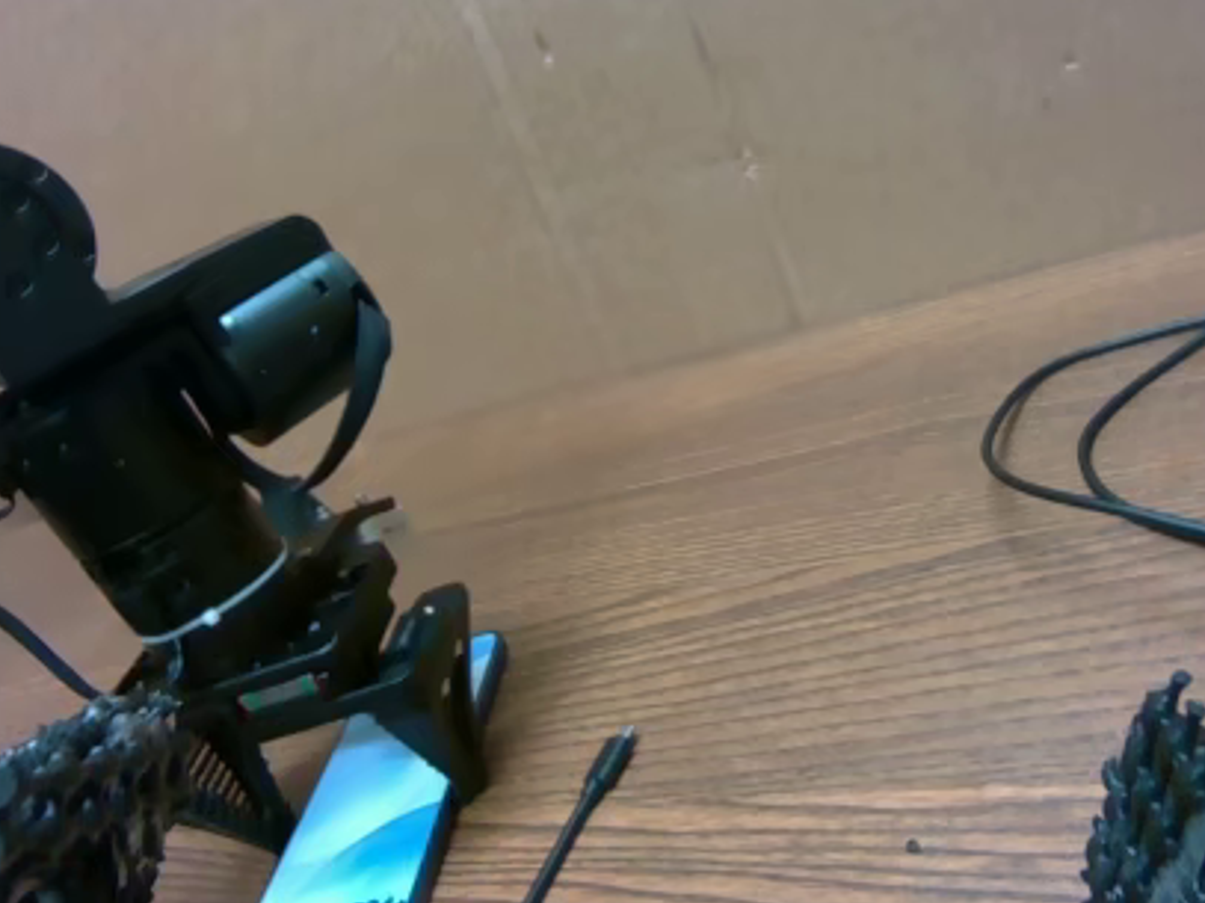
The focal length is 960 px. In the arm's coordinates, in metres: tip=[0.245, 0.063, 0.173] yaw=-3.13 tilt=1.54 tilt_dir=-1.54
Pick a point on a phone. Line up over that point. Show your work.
Phone: at (350, 883)
Where the gripper would land: below the image
Error right in the image: about -0.190 m
Error up in the image: about 0.160 m
Image right, in the arm's axes = (cos(yaw), sin(yaw)) = (cos(-3.13), sin(-3.13)) = (-1.000, -0.012)
Image up, in the arm's axes = (-sin(yaw), cos(yaw)) = (0.012, -1.000)
Move = error right * image right + error up * image up = -0.190 * (-1.000, -0.012) + 0.160 * (0.012, -1.000) = (0.192, -0.158) m
New position = tip + move = (0.245, 0.063) + (0.192, -0.158) = (0.437, -0.095) m
Length of the move = sqrt(0.192^2 + (-0.158)^2) = 0.249 m
Lined up already (within 0.02 m)? 0.249 >= 0.02, so no
